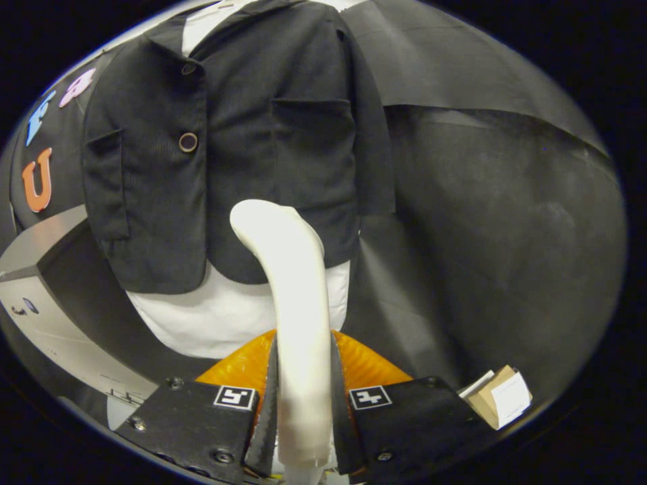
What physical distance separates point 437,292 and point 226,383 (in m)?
0.59

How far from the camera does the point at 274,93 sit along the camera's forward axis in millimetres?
187

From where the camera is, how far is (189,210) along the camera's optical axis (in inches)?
7.90

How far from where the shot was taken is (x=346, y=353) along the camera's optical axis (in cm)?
10.6

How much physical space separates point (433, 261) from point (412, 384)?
0.52 meters

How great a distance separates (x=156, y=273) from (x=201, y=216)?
10.6 centimetres

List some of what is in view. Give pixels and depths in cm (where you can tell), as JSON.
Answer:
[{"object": "white garment steamer", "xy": [292, 296]}, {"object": "white label", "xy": [501, 397]}, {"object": "round button", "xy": [187, 142], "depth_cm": 17.1}, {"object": "black jacket", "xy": [249, 135], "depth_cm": 19.5}, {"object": "grey boxy appliance", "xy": [46, 296]}, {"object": "white shirt", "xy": [208, 320], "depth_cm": 25.6}]

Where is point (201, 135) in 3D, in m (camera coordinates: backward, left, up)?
(-0.173, 0.125, 0.131)

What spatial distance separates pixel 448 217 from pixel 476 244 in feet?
0.33

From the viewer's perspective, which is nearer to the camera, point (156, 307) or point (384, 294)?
point (156, 307)

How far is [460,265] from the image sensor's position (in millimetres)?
442

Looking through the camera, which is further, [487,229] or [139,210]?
[487,229]

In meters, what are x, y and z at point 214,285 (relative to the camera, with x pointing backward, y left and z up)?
(-0.243, 0.136, -0.063)

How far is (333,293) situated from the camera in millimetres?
304

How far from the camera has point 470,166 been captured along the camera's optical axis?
345 mm

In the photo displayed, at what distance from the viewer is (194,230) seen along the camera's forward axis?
210 mm

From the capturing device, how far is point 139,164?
0.16 meters

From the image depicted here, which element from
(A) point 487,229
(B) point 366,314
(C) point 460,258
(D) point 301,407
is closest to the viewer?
(D) point 301,407
